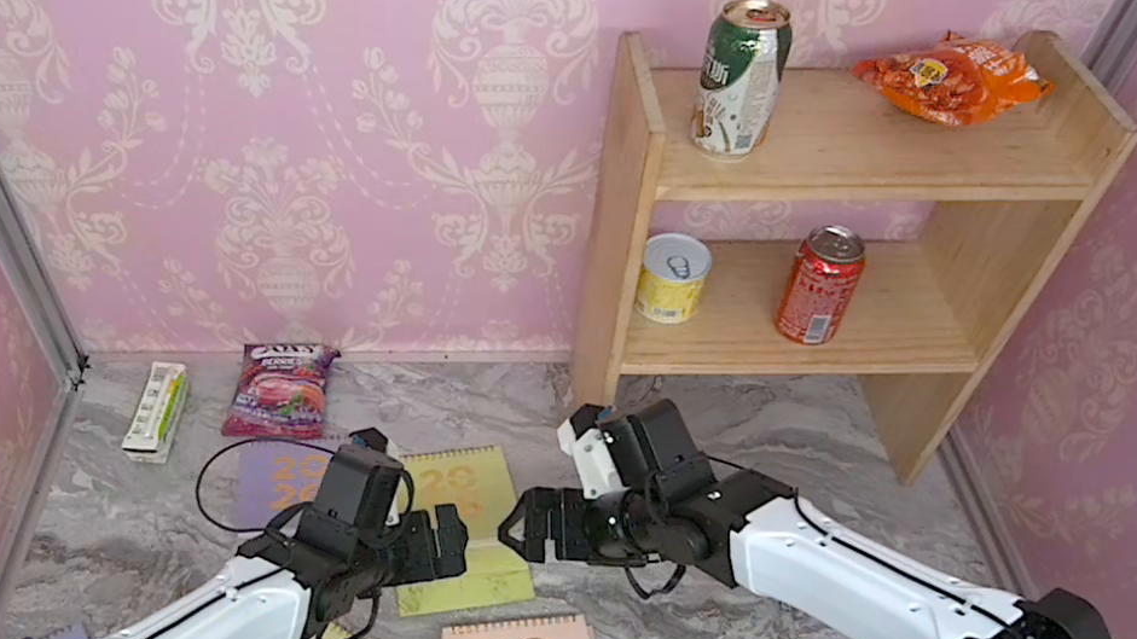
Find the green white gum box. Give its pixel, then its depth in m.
(152, 427), 1.095 m
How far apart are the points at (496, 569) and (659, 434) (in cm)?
37.0
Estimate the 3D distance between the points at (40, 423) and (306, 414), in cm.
37.9
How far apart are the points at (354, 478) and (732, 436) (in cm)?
62.4
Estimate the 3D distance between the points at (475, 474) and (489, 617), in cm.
19.0
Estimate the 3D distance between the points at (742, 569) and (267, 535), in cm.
34.9
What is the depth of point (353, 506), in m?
0.702
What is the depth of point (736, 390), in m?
1.197
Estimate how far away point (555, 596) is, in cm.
99.9
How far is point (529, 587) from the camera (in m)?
1.000
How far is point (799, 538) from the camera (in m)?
0.600
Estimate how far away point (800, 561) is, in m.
0.588
